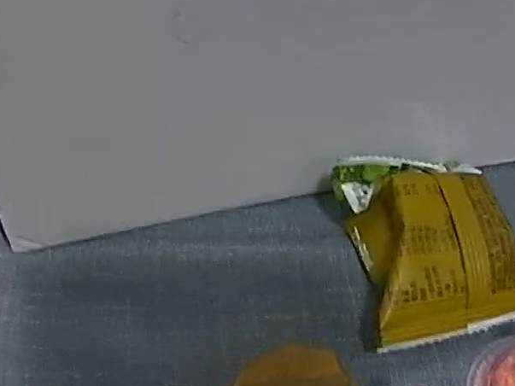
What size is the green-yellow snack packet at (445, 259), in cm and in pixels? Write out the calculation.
True span ≈ 5.0 cm
Edge pixels: (423, 173), (465, 333)
Span in pixels = √((465 − 423)² + (333 − 173)²) = 165 px
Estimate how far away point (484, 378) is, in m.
0.15
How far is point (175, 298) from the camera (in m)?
0.15
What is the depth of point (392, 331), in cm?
14.0
